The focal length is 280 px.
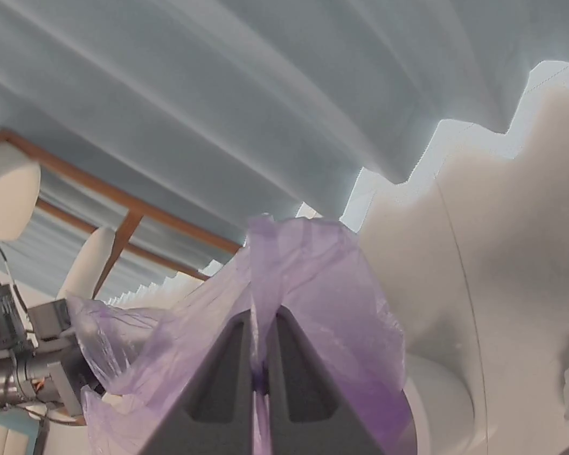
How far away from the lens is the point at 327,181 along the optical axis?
549mm

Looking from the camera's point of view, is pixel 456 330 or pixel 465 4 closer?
pixel 465 4

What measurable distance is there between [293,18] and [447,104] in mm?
327

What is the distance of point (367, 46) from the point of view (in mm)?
336

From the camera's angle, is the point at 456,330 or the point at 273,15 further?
the point at 456,330

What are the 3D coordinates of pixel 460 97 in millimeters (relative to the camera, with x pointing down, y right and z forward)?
(-205, 303, 392)

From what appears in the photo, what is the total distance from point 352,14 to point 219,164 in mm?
402

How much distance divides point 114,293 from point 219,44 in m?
1.73

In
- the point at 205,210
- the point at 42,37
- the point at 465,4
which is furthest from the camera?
the point at 205,210

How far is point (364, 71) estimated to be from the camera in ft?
1.16

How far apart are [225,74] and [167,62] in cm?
9.4

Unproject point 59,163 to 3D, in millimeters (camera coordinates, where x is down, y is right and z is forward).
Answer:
(-97, -405, 401)

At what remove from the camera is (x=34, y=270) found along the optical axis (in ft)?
4.54

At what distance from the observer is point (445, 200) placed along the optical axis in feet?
1.53

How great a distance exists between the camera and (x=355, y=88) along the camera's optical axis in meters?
0.37

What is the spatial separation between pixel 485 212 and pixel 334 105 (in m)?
0.30

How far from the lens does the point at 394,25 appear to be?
0.33m

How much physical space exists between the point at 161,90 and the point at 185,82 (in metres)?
0.04

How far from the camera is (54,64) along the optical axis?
1.151 ft

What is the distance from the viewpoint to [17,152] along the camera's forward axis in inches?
13.63

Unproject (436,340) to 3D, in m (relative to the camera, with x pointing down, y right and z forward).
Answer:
(0.177, 0.228, 0.392)

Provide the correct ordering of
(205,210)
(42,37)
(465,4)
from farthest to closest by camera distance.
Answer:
(205,210)
(42,37)
(465,4)

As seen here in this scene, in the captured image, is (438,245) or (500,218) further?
(438,245)
